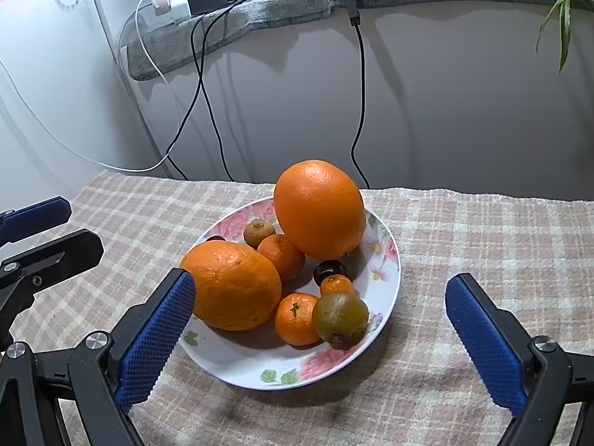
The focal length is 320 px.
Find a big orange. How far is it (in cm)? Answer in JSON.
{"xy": [320, 209], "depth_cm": 21.8}
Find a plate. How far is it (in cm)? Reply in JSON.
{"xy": [253, 358], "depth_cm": 19.5}
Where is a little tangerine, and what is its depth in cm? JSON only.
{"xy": [294, 316], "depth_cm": 19.5}
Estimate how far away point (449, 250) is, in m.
0.253
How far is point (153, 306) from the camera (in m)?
0.085
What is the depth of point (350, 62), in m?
0.407
